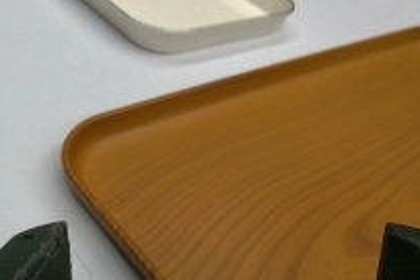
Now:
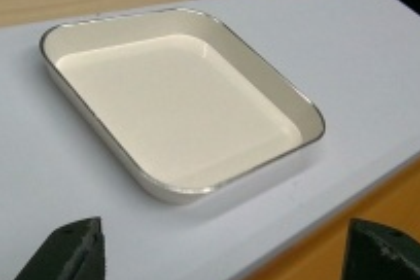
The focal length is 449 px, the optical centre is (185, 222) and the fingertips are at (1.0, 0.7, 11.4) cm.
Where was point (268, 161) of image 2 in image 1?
[242, 21]
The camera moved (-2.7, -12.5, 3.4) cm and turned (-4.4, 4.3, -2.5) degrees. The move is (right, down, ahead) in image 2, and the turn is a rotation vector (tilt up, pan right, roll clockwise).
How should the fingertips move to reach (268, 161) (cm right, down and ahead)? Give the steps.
In image 1: (242, 21)
Lens distortion: small
With the camera's turn undone = (242, 21) rotated by (4.4, -4.3, 2.5) degrees = (219, -18)
Shift in y = -18 − 161 = -179 px
Pixels from centre = -18 − 222 = -240 px
Depth = (focal length × move down − pixels from centre × move ahead) ÷ shift = (449 × (-12.5) − (-240) × 3.4) ÷ (-179) = (-5612.5 − (-816)) ÷ (-179) = -4796.5 ÷ (-179) = 26.8 cm
Right of the camera = (x − centre x) × depth ÷ focal length = (268 − 185) × 26.8 ÷ 449 = 5.0 cm
Down from the camera = (y − centre y) × depth ÷ focal length = (161 − 222) × 26.8 ÷ 449 = -3.6 cm
Offset = (right, down, depth) − fingertips = (5.0, -3.6, 26.8) − (1.0, 0.7, 11.4) = (4.0, -4.3, 15.4) cm
Between the fingers? no
